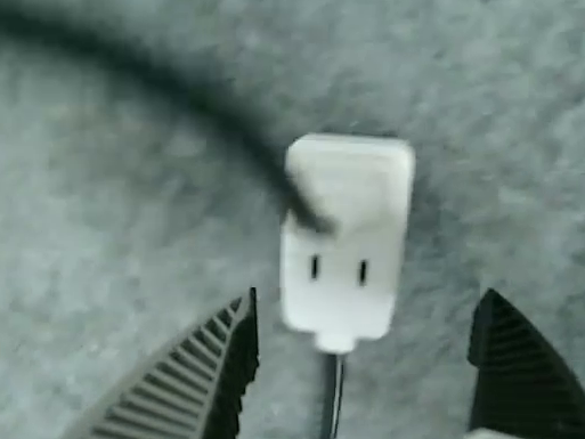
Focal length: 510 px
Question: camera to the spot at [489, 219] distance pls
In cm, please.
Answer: The depth is 13.7 cm.

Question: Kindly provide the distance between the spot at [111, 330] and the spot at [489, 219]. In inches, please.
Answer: They're about 4.7 in apart.

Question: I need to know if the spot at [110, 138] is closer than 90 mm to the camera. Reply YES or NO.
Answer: NO.

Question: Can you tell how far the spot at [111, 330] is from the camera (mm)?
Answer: 166 mm.

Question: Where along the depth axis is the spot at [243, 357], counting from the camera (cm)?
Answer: I'd say 10.9 cm.

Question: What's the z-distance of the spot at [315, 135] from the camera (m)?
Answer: Approximately 0.140 m.

